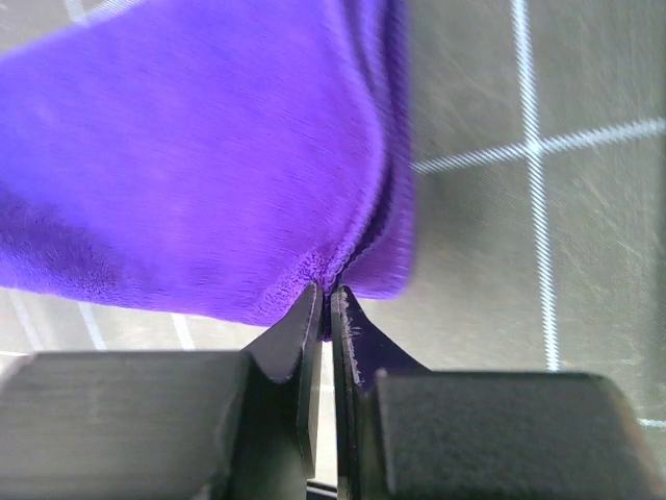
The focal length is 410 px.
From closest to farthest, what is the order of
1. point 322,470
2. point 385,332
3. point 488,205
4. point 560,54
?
point 560,54 → point 488,205 → point 385,332 → point 322,470

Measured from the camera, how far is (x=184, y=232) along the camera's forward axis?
8.65 inches

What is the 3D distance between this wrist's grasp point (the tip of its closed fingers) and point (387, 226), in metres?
0.04

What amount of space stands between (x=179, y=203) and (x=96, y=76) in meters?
0.08

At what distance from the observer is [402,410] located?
1.48 inches

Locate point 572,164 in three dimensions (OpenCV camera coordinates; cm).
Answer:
(8.0, -2.9, 13.5)

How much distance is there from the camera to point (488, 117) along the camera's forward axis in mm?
143

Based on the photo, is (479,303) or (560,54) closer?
(560,54)

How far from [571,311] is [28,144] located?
31.0cm

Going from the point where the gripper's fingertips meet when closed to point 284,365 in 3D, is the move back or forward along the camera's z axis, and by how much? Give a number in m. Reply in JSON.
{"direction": "back", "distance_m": 0.071}

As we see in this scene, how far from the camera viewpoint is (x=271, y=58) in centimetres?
16.7

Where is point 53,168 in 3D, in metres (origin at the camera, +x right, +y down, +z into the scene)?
(-0.173, -0.050, 0.248)

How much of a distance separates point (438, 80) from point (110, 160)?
0.18 metres

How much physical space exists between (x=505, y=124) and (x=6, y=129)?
0.29 m

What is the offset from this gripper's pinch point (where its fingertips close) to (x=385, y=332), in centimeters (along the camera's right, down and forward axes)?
(2.7, 2.1, 4.1)

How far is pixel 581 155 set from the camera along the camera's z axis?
0.13 m

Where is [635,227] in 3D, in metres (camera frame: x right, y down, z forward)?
(0.099, -0.007, 0.133)

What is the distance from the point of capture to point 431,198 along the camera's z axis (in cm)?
16.1

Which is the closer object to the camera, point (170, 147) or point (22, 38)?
point (170, 147)

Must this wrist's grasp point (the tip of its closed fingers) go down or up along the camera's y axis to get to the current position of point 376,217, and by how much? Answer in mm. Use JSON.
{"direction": "up", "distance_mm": 32}

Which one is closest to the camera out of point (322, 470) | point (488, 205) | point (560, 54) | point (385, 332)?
point (560, 54)

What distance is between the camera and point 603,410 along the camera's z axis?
32 millimetres

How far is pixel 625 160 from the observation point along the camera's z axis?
0.421ft

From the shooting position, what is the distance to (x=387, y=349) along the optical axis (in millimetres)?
89

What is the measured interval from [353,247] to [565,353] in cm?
9.3

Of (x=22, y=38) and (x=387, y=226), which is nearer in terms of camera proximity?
(x=387, y=226)

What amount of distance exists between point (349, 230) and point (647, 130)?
10.8cm
